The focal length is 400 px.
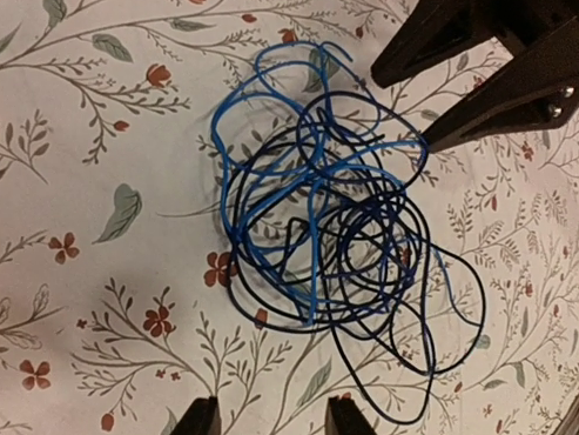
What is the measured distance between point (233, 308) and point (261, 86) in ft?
0.357

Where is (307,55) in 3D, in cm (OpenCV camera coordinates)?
(1.0, -8.9, 20.9)

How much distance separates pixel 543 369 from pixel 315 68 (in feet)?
0.993

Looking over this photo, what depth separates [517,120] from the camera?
0.156 m

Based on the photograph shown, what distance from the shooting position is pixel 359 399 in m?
0.196

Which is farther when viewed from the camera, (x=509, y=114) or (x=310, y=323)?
(x=310, y=323)

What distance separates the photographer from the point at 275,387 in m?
0.177

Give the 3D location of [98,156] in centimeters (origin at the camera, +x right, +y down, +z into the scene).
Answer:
(-8.1, -2.6, 15.5)

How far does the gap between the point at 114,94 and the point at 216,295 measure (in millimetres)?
100

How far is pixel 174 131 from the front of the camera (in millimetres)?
171

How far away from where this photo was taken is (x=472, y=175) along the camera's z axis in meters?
0.258

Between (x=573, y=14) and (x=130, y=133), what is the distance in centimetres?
18.7

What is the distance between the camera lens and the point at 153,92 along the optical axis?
0.553 feet

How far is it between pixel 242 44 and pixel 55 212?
0.123m

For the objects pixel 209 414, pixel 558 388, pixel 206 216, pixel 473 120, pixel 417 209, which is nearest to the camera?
pixel 209 414

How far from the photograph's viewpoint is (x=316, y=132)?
204 mm

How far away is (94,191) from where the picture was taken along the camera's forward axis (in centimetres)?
15.3

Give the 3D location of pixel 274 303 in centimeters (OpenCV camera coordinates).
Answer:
(-0.7, 4.0, 18.2)

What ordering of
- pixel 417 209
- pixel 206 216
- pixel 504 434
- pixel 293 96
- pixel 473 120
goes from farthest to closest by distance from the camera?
pixel 504 434
pixel 417 209
pixel 293 96
pixel 206 216
pixel 473 120

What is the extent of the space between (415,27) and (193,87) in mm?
103

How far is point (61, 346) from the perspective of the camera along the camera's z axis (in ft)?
0.454

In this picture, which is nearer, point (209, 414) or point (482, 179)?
point (209, 414)
